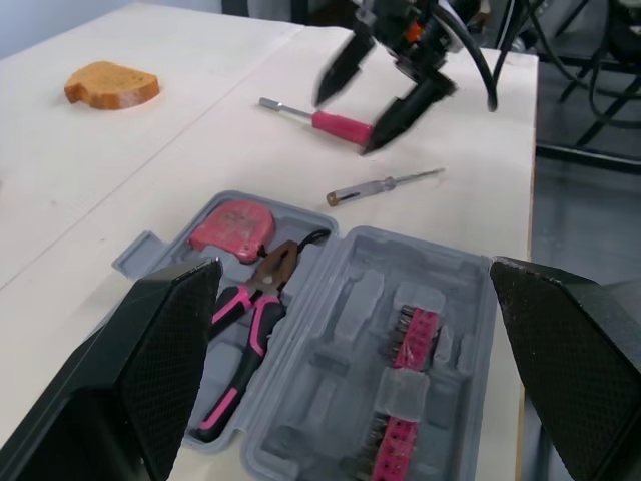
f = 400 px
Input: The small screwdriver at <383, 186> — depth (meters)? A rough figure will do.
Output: 0.39 m
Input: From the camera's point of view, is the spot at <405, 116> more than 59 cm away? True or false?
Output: False
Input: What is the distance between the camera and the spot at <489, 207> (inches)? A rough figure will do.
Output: 15 in
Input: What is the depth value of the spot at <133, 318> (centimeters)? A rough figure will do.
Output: 7 cm
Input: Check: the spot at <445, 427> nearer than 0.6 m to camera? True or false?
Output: True
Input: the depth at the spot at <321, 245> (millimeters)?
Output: 331 mm
